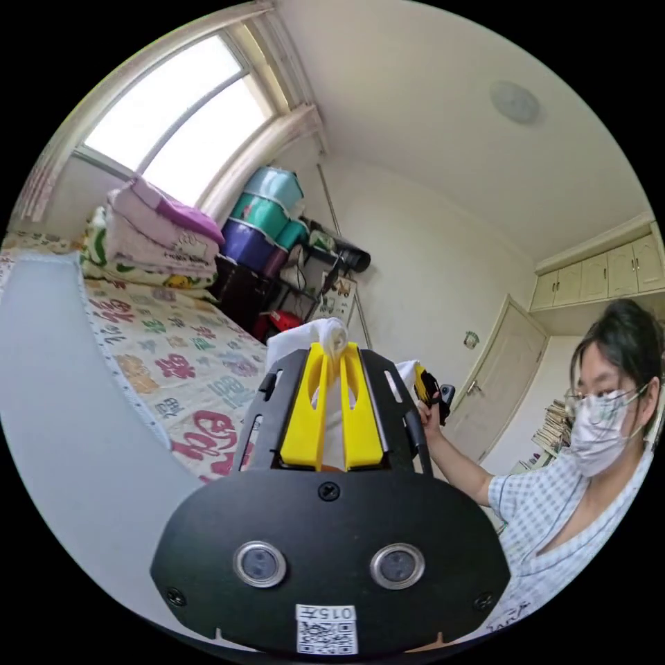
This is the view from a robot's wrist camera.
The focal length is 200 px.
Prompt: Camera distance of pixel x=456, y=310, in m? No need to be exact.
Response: ~2.5 m

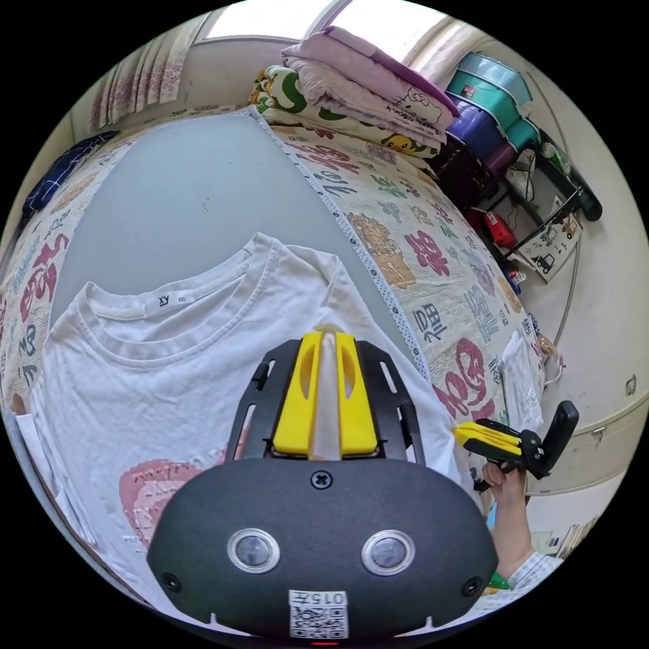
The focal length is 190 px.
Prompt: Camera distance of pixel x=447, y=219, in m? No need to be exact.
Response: ~0.7 m

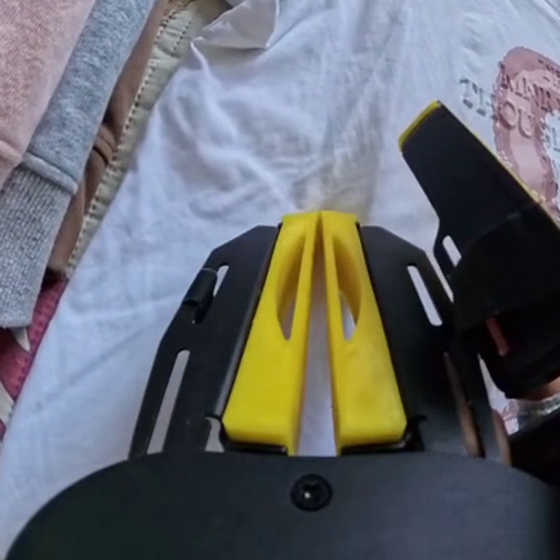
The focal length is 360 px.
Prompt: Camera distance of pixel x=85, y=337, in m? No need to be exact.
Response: ~0.2 m

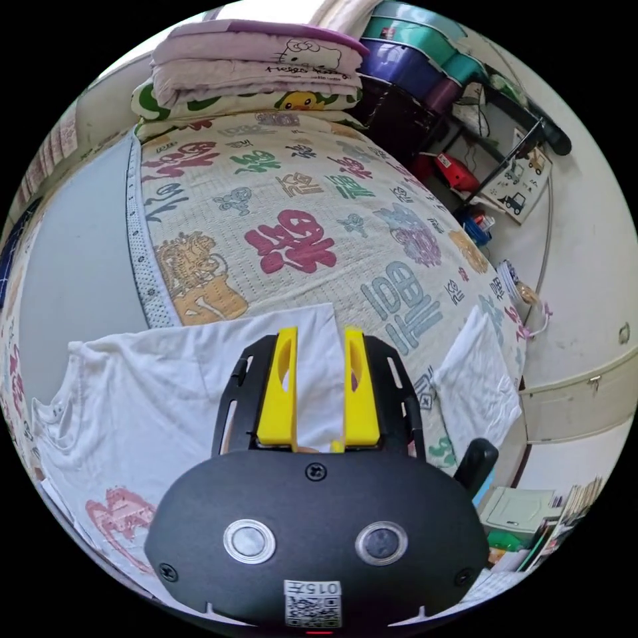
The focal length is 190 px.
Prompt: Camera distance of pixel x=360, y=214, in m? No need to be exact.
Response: ~0.4 m

